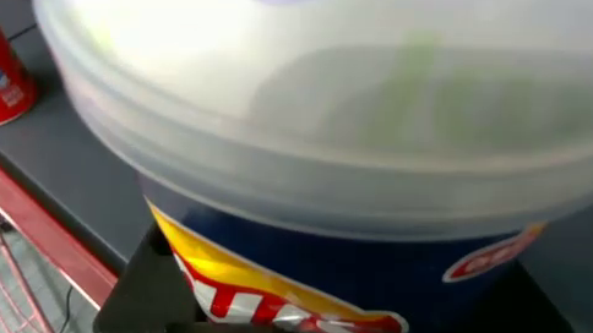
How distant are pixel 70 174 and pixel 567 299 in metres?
0.336

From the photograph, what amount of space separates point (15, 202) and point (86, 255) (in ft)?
0.279

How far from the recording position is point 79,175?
28.6 centimetres

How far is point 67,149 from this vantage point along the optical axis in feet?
0.984

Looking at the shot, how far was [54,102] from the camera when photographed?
329 mm

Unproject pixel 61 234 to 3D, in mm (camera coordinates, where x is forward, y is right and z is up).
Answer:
(273, -162, -47)

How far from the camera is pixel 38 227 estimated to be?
0.286 metres

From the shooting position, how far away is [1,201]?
1.002ft

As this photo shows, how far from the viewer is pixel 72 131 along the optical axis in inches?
12.25

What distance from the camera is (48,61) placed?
0.357m

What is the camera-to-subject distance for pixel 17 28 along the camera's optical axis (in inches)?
15.94

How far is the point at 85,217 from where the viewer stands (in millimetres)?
267

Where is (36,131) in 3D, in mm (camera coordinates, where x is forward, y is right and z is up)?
(310, -206, 27)

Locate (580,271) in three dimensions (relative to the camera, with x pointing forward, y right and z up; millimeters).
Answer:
(265, 177, -65)

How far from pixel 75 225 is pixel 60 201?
2.2 centimetres
